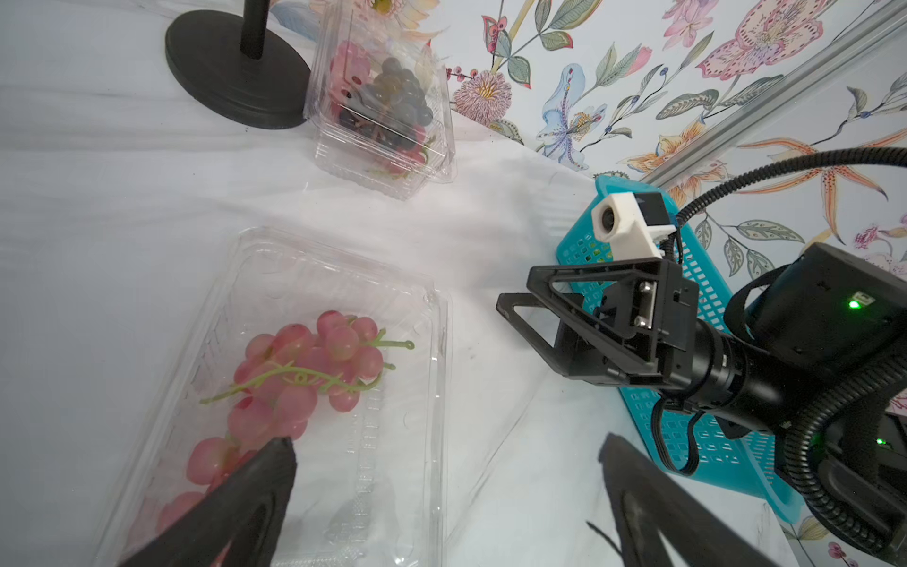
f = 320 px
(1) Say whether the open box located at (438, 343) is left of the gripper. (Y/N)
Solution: Y
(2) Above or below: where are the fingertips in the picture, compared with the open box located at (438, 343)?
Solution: below
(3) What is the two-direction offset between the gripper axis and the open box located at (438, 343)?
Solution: 1.0 cm to the left, 8.5 cm down
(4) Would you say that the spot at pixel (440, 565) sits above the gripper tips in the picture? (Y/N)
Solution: N
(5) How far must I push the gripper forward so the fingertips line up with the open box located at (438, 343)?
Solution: 15.8 cm
